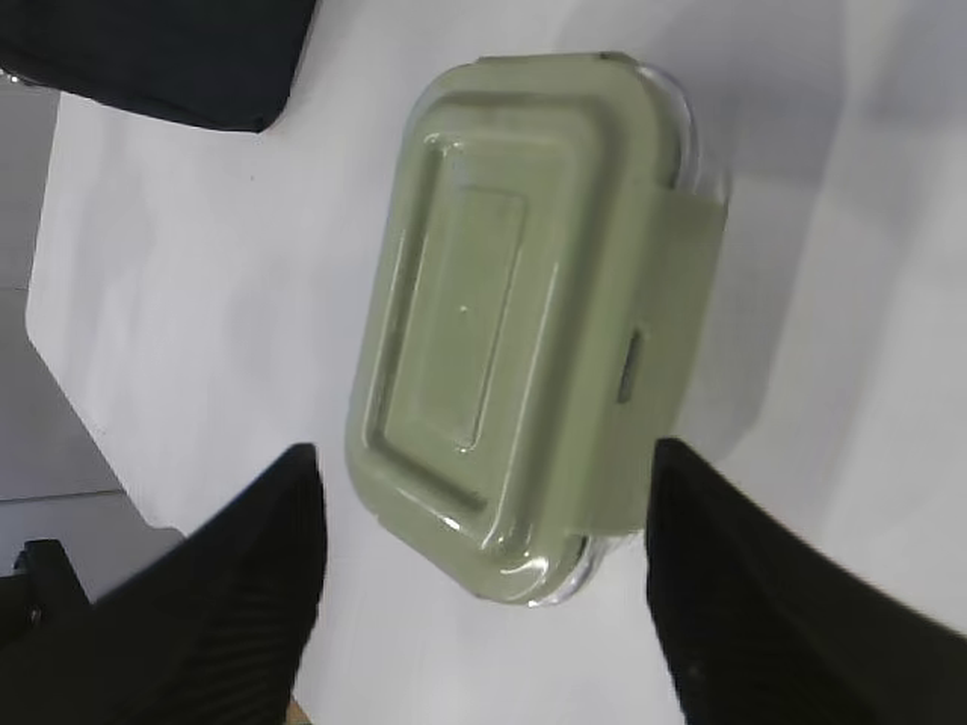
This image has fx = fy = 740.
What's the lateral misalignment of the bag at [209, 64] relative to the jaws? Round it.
left: 5 in
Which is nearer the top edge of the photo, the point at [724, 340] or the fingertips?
the point at [724, 340]
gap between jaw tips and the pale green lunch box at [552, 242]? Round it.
3 in
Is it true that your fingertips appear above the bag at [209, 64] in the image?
no
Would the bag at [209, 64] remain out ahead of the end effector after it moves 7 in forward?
yes
